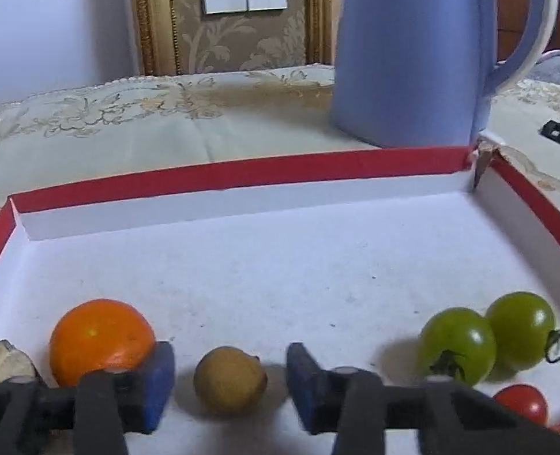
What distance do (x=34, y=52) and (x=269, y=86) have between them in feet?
1.75

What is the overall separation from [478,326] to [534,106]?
49.2cm

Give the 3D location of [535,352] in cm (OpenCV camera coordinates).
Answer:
(11.0, 5.0, 15.4)

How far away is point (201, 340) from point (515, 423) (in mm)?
139

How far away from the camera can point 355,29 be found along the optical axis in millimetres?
333

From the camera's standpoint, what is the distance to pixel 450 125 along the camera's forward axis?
0.34 m

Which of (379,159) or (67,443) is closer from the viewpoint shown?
(67,443)

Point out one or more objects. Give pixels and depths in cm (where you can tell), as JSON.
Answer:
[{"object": "red cherry tomato", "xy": [522, 401]}, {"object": "small brown fruit", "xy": [230, 387], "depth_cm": 14.2}, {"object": "red-rimmed white tray", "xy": [243, 170], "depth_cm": 24.9}, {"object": "blue kettle", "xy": [422, 20], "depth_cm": 29.4}]

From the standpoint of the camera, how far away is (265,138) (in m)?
0.36

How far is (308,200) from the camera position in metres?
0.26

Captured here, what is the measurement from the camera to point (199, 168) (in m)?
0.24

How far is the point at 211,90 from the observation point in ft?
1.56

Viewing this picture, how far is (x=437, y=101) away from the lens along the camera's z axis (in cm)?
32.5

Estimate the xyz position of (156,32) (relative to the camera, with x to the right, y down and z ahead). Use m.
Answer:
(-0.213, -0.356, 0.697)

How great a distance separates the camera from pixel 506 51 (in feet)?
3.43

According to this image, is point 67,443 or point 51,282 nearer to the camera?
point 67,443

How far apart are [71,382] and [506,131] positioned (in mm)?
454

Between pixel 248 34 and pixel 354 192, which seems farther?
pixel 248 34
